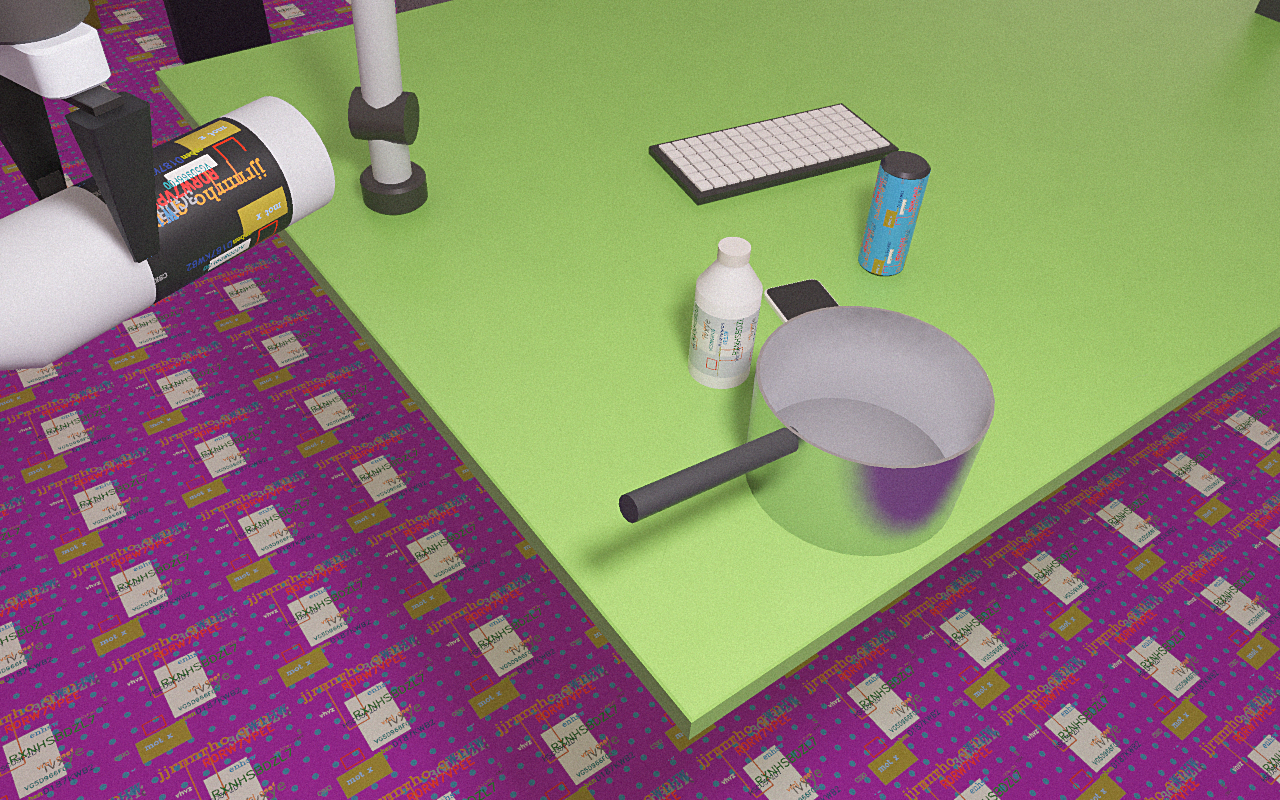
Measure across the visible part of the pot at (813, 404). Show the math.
Actual size ~ 21.2 cm
Edge pixels: (794, 535), (828, 307)
Size in pixels = sqrt((828 - 794)**2 + (535 - 307)**2) = 231 px
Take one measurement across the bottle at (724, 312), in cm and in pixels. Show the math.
Actual size ~ 6.1 cm
Edge pixels: (693, 309), (758, 316)
Size in pixels = sqrt((758 - 693)**2 + (316 - 309)**2) = 65 px
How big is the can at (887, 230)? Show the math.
Actual size ~ 13.8 cm
Edge pixels: (876, 274), (909, 152)
Size in pixels = sqrt((909 - 876)**2 + (274 - 152)**2) = 126 px
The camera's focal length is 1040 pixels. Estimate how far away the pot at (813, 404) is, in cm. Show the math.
Depth = focal length * actual size / size in pixels = 1040 * 21.2 / 231 = 95.4 cm
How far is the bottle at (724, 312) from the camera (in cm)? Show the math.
Depth = focal length * actual size / size in pixels = 1040 * 6.1 / 65 = 97.6 cm
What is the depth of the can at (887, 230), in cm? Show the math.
Depth = focal length * actual size / size in pixels = 1040 * 13.8 / 126 = 113.9 cm
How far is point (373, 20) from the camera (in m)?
1.076
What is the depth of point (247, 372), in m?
2.272
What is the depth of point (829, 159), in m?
1.325
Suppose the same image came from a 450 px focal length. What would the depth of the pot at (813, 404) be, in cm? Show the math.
Depth = focal length * actual size / size in pixels = 450 * 21.2 / 231 = 41.3 cm
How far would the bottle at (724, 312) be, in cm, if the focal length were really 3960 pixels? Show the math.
Depth = focal length * actual size / size in pixels = 3960 * 6.1 / 65 = 371.6 cm
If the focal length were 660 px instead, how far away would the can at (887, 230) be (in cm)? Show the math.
Depth = focal length * actual size / size in pixels = 660 * 13.8 / 126 = 72.3 cm
